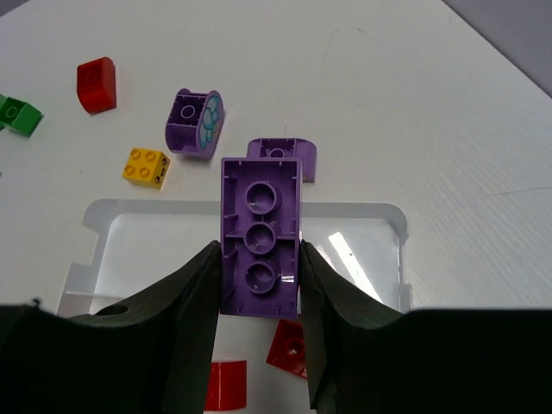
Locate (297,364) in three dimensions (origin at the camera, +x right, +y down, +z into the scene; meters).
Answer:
(0.014, 0.104, 0.230)

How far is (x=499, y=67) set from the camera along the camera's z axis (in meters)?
0.298

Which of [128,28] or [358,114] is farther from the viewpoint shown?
[128,28]

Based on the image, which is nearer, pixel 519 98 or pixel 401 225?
pixel 401 225

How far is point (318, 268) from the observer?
110 mm

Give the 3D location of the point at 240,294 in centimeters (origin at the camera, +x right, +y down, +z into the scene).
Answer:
(-1.5, 3.4, 13.8)

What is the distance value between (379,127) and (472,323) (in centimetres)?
29.1

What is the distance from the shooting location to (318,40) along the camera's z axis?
34.5cm

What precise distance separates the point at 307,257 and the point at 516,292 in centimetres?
20.3

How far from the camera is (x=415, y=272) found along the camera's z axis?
0.257 metres

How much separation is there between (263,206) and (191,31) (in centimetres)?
33.2

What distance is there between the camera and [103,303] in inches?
11.49

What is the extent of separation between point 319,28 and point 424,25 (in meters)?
0.103

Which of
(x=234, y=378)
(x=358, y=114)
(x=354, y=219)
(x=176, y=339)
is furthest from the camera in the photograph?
(x=358, y=114)

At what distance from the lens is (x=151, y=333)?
60 millimetres

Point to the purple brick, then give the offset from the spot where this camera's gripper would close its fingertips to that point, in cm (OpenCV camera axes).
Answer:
[260,233], offset (0.0, -0.8, -1.3)

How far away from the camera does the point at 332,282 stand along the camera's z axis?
0.321ft

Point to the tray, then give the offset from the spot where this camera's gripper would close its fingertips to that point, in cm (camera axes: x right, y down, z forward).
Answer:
[154,250], offset (-10.2, 1.8, 15.1)

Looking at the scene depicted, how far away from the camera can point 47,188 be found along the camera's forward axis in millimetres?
349
